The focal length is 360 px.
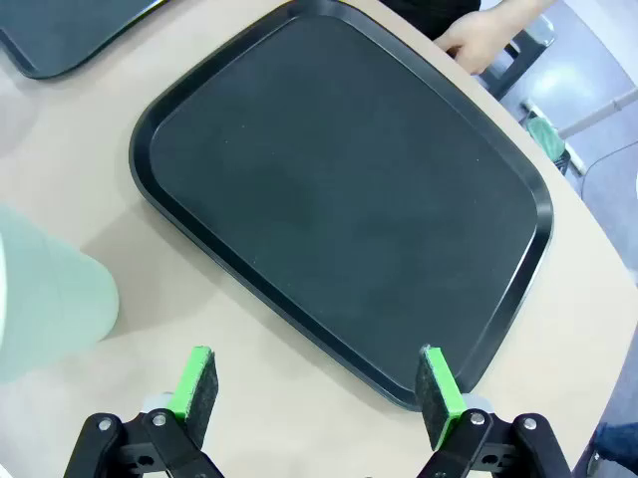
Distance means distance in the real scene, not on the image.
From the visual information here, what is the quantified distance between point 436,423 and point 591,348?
36.7 cm

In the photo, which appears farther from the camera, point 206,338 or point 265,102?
point 265,102

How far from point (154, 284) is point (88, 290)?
73 millimetres

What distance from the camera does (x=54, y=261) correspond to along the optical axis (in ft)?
0.430

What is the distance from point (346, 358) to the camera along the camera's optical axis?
0.828 feet

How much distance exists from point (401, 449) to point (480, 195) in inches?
9.31

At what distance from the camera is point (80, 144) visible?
244mm

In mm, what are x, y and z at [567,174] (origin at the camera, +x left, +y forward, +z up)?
(-1192, 1428, 350)

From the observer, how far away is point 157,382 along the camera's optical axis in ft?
0.768

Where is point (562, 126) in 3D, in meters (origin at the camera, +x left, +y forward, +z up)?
(-1.247, 1.488, 0.620)

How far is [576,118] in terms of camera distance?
60.35 inches

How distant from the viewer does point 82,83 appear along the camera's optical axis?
25.0 cm

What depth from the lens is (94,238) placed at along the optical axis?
0.238 metres

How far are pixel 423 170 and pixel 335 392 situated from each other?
19.8cm

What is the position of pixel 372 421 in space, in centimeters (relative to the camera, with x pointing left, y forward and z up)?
(-4.1, 26.3, -13.9)

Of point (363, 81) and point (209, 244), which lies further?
point (363, 81)

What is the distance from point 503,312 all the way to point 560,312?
0.094 m

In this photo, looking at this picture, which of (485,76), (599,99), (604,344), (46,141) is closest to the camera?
(46,141)

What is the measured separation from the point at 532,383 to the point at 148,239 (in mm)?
374

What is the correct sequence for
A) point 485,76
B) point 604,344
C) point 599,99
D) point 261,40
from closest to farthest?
1. point 261,40
2. point 604,344
3. point 485,76
4. point 599,99

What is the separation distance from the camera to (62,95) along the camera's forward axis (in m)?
0.244

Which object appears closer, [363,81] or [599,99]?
[363,81]

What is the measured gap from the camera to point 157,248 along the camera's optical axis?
0.248m
